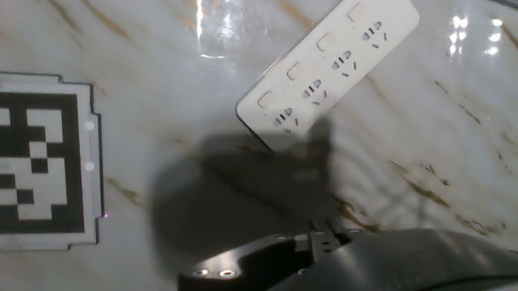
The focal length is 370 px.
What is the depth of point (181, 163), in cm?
41.0
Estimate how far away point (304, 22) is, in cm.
39.7
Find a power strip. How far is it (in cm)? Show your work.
Location: (297, 91)
Endpoints: (303, 39), (351, 86)
Span in pixels = sqrt((351 - 303)**2 + (86 - 39)**2) = 67 px
Real span ~ 7.1 cm
Depth = focal length * real span / span in pixels = 370 * 7.1 / 67 = 39.2 cm
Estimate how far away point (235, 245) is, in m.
0.438
